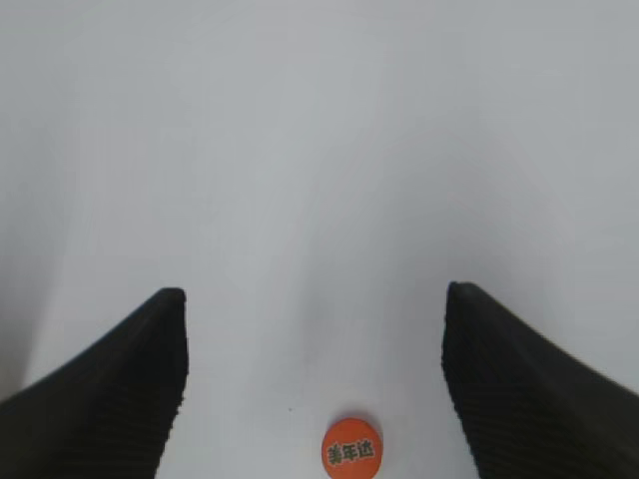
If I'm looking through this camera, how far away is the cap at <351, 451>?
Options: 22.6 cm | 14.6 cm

22.6 cm

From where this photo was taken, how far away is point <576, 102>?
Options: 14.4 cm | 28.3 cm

28.3 cm

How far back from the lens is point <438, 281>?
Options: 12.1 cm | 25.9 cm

25.9 cm

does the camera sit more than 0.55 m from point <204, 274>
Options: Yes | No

No

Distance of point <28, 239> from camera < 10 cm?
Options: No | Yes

No

